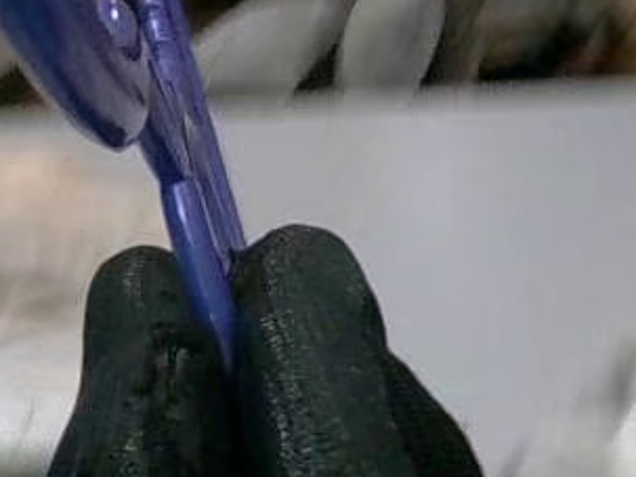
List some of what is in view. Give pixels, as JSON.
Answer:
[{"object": "blue hanger", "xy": [137, 40]}]

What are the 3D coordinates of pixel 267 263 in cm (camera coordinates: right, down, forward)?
(-0.5, 0.2, 8.3)

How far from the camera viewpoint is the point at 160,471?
0.060m

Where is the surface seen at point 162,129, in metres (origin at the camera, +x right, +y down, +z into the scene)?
(-0.016, -0.011, 0.088)

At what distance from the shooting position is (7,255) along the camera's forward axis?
1.047 ft

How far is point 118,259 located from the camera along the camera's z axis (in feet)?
0.289

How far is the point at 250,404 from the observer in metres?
0.070

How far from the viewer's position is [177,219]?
0.087 meters

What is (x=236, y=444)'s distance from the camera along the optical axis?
6.9cm

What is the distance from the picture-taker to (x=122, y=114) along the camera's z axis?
7.2cm

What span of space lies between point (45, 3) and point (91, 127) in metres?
0.015

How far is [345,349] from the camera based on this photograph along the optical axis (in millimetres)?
72
